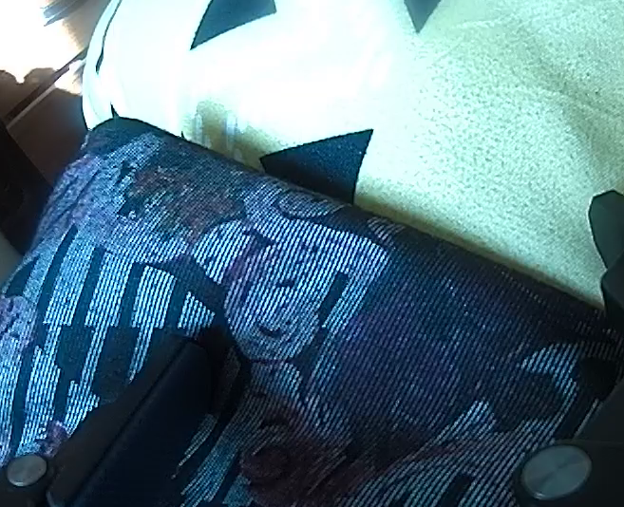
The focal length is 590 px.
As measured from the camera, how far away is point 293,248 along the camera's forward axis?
0.146 meters

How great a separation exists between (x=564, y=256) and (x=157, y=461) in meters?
0.092

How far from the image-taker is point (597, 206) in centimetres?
9.6

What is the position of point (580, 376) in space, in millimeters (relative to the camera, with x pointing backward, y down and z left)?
(-107, 26, -52)

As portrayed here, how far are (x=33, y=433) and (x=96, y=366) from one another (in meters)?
0.028

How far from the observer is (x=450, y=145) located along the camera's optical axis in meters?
0.131

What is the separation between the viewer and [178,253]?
0.510 ft

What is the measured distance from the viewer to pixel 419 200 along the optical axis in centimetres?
13.5

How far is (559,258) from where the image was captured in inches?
4.54

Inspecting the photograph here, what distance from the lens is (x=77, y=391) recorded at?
0.472ft

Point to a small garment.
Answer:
(312, 341)

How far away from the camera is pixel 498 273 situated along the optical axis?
0.415ft

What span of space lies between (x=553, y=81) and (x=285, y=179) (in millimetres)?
75

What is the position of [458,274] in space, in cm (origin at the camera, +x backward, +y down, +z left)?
(-12.9, 0.5, -3.3)

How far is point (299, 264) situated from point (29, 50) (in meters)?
0.976
